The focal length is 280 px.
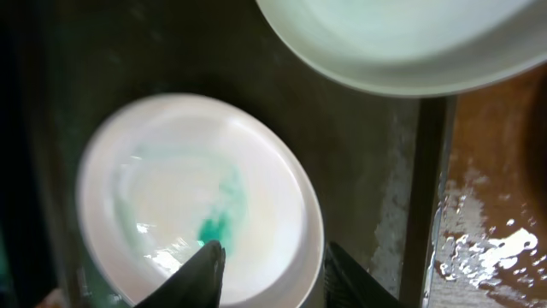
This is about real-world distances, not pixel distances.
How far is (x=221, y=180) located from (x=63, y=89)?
0.152 metres

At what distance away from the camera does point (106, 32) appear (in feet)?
0.676

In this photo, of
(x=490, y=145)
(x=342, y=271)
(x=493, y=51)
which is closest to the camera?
(x=342, y=271)

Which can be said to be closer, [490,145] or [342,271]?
[342,271]

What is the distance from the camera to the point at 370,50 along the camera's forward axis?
0.166 m

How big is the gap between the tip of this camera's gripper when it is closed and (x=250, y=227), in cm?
11.4

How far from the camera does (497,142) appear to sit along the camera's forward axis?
6.51 inches

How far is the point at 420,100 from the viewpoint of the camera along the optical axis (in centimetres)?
17.0

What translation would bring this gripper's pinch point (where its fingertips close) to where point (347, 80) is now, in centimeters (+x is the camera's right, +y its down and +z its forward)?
(4.2, -7.5, 5.8)

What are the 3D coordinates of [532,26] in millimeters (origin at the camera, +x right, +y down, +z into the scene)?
(128, -62, 135)

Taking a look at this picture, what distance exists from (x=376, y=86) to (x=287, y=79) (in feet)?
0.199

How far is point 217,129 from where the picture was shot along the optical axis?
19.7 cm

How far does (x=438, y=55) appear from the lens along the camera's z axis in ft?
0.492

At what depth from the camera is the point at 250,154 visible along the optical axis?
7.71 inches

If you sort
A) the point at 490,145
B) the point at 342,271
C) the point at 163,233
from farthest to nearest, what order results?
the point at 163,233
the point at 490,145
the point at 342,271

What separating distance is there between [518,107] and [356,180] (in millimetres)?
101

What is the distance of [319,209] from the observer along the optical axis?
0.178 metres

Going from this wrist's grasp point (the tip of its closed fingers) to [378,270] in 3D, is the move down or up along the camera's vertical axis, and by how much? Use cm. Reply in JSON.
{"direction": "down", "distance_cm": 4.9}

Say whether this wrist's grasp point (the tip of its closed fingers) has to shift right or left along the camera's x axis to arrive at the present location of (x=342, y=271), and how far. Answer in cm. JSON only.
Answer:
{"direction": "right", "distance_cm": 1.8}

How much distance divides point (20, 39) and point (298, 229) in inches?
10.30

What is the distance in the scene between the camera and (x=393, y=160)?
18.0 cm

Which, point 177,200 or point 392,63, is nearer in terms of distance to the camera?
point 392,63

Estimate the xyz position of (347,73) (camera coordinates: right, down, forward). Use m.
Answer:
(0.044, -0.046, 0.159)

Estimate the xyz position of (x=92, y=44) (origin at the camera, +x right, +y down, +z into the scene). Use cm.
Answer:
(-13.6, -8.3, 21.0)

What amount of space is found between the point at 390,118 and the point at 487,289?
132mm

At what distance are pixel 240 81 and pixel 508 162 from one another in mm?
175

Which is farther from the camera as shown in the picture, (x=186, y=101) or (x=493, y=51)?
(x=186, y=101)
